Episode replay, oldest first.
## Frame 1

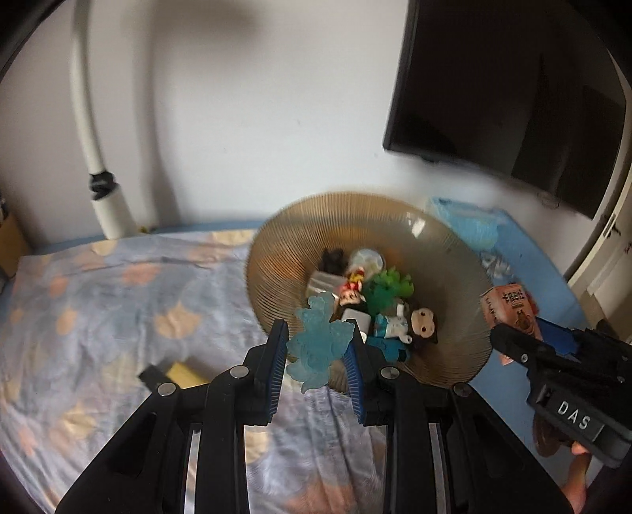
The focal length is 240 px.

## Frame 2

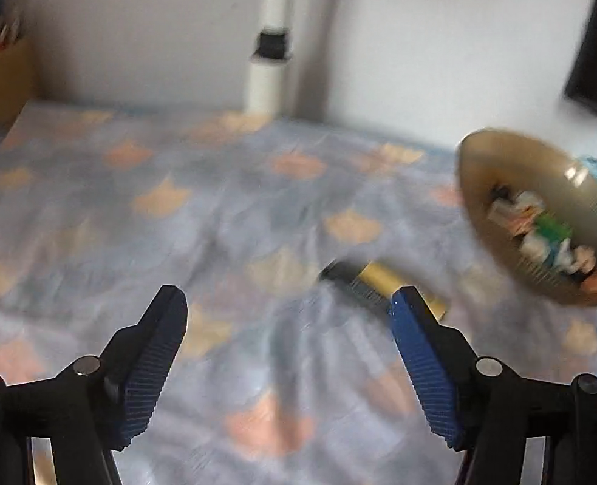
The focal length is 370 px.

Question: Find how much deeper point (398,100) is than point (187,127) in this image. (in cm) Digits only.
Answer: 6.1

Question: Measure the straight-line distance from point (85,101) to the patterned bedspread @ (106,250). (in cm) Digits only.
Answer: 29.5

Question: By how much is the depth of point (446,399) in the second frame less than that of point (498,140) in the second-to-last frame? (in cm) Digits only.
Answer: 13.6

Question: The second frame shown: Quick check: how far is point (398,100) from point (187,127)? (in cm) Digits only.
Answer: 26.1

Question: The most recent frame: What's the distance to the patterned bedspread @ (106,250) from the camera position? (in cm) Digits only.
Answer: 28.6

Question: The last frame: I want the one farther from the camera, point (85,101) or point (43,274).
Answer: point (85,101)

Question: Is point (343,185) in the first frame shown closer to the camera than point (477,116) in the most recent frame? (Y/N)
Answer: Y.

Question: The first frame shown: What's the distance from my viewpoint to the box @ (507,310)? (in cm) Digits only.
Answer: 12.2

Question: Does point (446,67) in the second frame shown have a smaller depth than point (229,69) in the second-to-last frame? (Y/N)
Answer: N.

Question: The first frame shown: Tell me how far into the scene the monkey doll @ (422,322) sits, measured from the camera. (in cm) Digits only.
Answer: 21.8

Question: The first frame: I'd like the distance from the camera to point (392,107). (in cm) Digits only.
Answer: 19.1

